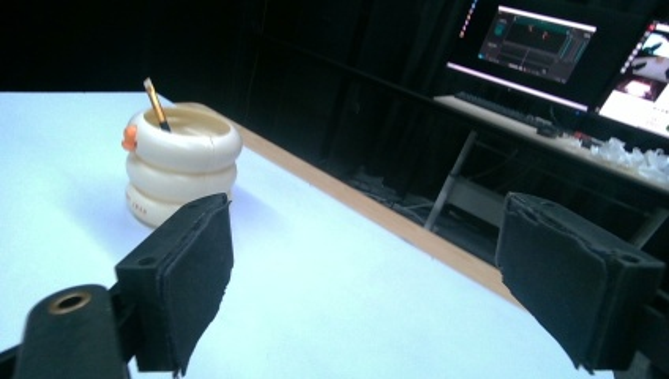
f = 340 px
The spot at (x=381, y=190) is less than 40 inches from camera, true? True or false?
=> False
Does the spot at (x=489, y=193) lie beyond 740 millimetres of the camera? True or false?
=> True
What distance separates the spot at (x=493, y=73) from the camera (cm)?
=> Approx. 149.6 centimetres
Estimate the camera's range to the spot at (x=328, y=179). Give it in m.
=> Approx. 0.593 metres
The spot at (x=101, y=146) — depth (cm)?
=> Approx. 44.2 centimetres
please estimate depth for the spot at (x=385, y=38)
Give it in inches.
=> Approx. 68.4 inches
